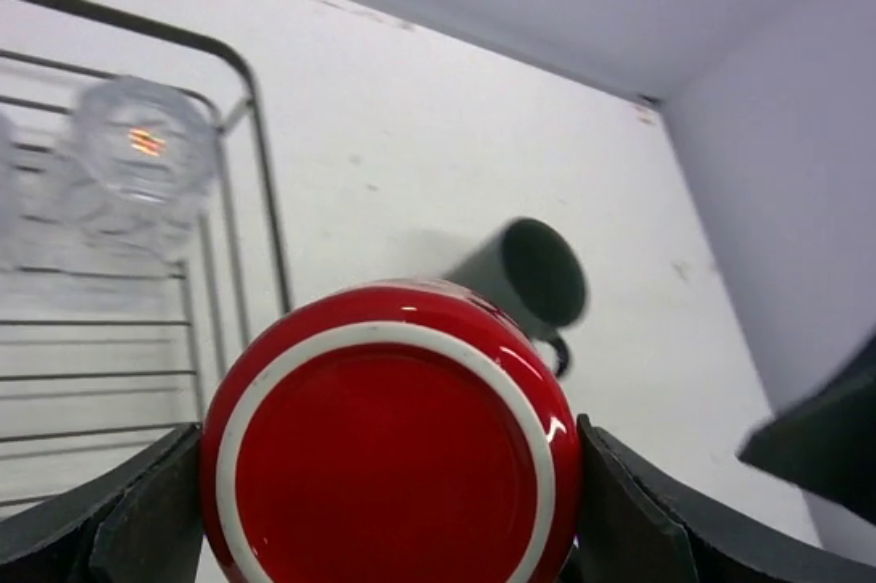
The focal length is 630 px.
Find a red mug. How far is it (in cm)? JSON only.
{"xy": [392, 445], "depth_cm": 11.7}
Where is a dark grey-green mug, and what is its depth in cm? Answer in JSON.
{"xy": [524, 271], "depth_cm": 51.5}
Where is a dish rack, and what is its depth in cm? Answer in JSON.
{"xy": [26, 400], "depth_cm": 32.3}
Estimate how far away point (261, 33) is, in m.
0.51
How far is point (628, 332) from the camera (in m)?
0.66
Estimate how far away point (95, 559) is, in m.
0.08
